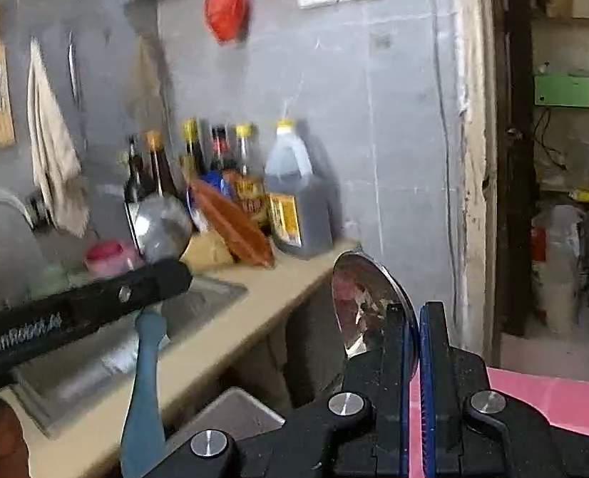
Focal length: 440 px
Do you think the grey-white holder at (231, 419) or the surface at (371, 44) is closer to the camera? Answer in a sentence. Comparing the grey-white holder at (231, 419) with the surface at (371, 44), the nearer to the camera is the grey-white holder at (231, 419).
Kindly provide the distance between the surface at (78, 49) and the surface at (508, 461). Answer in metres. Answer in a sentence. A straight line from the surface at (78, 49) to the surface at (508, 461) would be 1.041 m long.
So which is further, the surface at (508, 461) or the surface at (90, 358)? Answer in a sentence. In terms of distance to the camera, between the surface at (508, 461) and the surface at (90, 358) the larger belongs to the surface at (90, 358).
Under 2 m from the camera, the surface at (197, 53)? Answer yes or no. yes
